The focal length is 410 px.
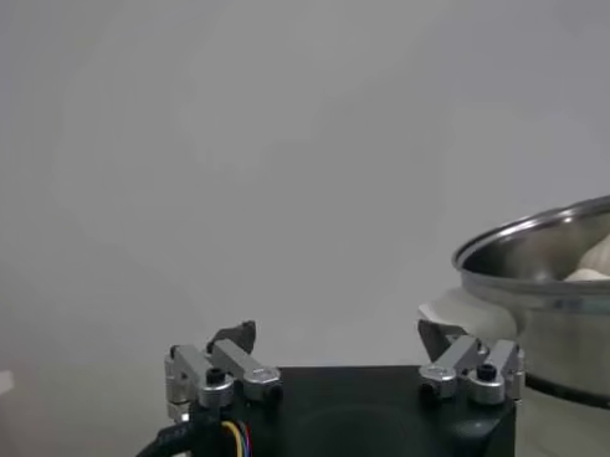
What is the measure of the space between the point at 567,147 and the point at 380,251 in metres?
0.32

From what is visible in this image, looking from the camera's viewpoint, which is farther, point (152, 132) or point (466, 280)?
point (152, 132)

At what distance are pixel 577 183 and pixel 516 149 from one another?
0.11m

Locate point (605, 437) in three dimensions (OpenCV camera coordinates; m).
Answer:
(0.173, 0.120, 0.226)

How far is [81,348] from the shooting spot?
669mm

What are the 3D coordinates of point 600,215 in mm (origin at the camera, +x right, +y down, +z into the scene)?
(313, -14, 419)

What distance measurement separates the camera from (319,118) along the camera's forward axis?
61.8cm

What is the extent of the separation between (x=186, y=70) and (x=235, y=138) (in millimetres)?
125

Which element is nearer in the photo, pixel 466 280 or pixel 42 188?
pixel 466 280

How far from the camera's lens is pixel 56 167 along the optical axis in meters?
0.64

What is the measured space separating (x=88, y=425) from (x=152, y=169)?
0.44m

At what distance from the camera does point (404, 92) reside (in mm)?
610

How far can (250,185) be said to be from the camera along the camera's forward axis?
2.071 feet

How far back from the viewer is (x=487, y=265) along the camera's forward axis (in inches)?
15.37

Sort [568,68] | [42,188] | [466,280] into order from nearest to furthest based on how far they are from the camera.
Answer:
1. [466,280]
2. [568,68]
3. [42,188]

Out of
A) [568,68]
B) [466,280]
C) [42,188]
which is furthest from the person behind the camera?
[42,188]

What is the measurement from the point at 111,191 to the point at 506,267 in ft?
1.86

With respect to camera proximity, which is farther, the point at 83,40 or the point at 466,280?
the point at 83,40

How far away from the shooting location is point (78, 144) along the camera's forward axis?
63.9cm

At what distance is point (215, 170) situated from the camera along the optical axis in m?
0.63

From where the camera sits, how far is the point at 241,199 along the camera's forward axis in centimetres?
63.4

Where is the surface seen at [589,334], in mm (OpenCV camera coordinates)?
(154, 57, 214)

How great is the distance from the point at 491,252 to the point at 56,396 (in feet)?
2.31
